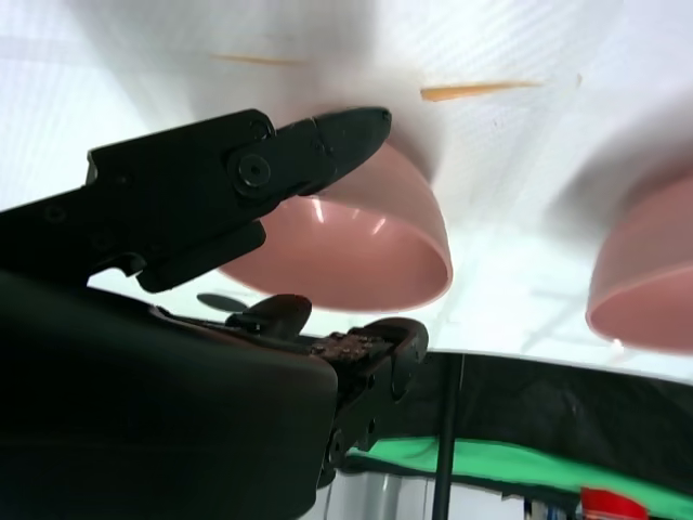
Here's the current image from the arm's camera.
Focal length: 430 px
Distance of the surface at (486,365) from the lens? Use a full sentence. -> From the lens, the surface at (486,365) is about 740 millimetres away.
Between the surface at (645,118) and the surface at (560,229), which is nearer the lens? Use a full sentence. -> Between the surface at (560,229) and the surface at (645,118), the one that comes first in depth is the surface at (645,118).
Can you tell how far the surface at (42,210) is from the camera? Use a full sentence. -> From the viewpoint of this photo, the surface at (42,210) is 65 millimetres away.
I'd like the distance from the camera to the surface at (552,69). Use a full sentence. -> The depth at the surface at (552,69) is 159 millimetres.
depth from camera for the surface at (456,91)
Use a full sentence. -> The depth of the surface at (456,91) is 174 millimetres.
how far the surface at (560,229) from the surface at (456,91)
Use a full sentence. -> The segment joining the surface at (560,229) and the surface at (456,91) has a length of 126 millimetres.
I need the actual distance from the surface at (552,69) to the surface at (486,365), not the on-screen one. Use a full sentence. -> Going straight from the surface at (552,69) to the surface at (486,365) covers 653 millimetres.
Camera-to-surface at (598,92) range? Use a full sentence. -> The surface at (598,92) has a depth from the camera of 166 millimetres.
